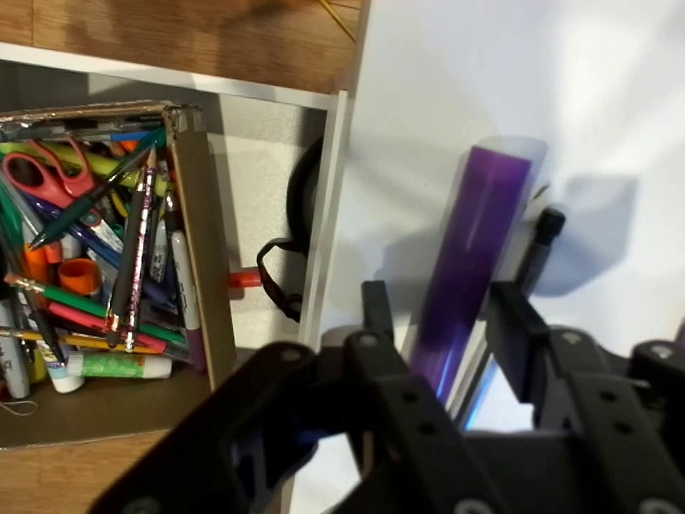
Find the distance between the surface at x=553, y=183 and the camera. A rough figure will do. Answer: About 18 cm
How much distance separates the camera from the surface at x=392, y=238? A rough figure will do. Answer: About 18 cm
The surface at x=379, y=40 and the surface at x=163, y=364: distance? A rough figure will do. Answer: About 37 cm
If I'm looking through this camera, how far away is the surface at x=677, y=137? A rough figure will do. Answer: About 18 cm
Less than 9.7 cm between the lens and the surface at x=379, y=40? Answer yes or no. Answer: No
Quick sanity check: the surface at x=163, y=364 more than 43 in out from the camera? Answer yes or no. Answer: No
